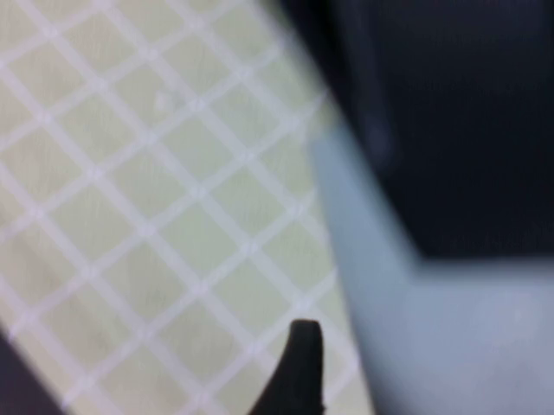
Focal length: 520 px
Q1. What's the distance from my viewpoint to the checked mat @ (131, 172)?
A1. 13.0 inches

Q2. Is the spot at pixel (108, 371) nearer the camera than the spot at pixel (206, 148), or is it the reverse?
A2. the spot at pixel (108, 371)

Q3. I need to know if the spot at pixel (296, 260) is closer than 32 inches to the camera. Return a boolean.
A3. true

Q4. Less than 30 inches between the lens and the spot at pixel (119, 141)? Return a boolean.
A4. true

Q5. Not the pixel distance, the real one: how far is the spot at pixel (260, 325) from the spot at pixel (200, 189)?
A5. 3.7 inches

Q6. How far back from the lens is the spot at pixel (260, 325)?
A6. 12.4 inches

